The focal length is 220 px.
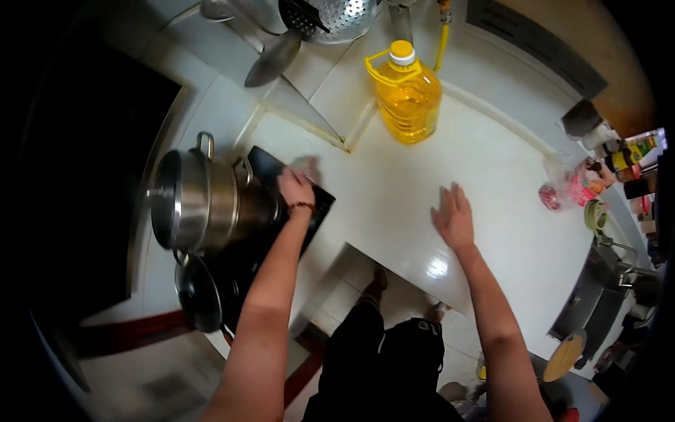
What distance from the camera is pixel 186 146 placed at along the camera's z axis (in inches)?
22.96

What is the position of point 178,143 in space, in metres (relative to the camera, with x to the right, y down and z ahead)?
(-0.556, -0.212, 0.550)

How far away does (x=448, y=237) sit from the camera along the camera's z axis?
47.0 cm

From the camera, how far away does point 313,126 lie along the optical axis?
71.2cm

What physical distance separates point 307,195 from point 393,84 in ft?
1.025

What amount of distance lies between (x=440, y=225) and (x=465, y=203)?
91 millimetres

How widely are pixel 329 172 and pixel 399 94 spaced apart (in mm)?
330

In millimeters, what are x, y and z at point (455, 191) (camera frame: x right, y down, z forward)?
(298, -39, 520)

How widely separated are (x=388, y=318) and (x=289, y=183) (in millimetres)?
1322

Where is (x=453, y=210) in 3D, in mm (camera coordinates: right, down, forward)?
(274, 10, 485)

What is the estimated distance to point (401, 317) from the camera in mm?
1333

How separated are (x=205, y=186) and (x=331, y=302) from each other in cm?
120.7

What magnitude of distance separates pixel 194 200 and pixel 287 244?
21.6cm

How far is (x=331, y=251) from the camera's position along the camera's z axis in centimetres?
66.5

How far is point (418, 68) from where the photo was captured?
32.8cm

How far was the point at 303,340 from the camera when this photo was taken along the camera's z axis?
1.333 metres

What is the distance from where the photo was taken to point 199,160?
405 mm

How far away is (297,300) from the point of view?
68.5cm
